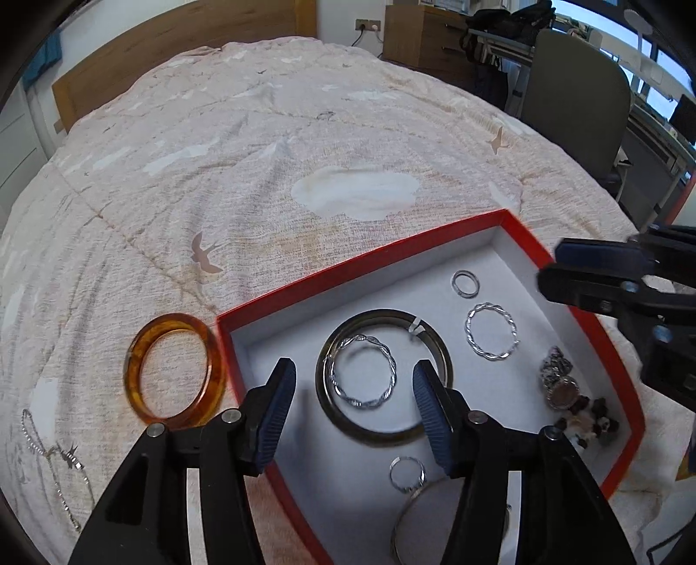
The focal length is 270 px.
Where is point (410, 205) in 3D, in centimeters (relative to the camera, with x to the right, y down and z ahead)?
(4.6, -7.4, 20.8)

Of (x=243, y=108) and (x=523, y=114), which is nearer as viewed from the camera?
(x=243, y=108)

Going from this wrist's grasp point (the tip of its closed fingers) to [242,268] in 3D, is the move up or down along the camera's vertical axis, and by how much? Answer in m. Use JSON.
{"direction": "up", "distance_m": 0.054}

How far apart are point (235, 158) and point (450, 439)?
1.047ft

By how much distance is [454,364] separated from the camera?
0.146 meters

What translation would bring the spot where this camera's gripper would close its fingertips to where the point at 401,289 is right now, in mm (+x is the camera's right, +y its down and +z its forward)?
(30, -39, 36)

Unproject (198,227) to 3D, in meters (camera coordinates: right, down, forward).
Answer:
(-0.129, -0.057, 0.190)

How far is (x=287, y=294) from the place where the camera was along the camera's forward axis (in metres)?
0.130

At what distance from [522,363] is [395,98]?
1.574 feet

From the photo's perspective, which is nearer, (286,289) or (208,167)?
(286,289)

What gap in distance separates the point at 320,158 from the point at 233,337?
20.0cm

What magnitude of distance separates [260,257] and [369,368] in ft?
0.339

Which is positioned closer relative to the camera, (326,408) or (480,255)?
(326,408)

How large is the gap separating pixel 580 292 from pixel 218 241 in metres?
0.224

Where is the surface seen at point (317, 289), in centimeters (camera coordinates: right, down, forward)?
(-1.9, -0.4, 13.8)

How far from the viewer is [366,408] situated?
0.132 m

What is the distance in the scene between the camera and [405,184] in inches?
8.79

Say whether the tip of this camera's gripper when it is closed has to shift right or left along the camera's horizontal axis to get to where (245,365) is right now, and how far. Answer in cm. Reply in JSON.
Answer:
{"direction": "left", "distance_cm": 5.7}

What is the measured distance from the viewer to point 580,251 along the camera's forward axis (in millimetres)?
100

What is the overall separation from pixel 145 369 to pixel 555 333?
28.5 centimetres

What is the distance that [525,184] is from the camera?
247 millimetres

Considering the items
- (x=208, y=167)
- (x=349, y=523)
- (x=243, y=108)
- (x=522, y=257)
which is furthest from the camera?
(x=243, y=108)

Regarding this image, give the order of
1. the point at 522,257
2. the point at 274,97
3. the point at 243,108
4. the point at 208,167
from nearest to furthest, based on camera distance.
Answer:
1. the point at 522,257
2. the point at 208,167
3. the point at 243,108
4. the point at 274,97

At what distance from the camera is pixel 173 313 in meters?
0.143

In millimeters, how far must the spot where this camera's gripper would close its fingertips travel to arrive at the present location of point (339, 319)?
33

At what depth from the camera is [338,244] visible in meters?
0.185

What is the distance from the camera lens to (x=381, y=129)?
0.977 ft
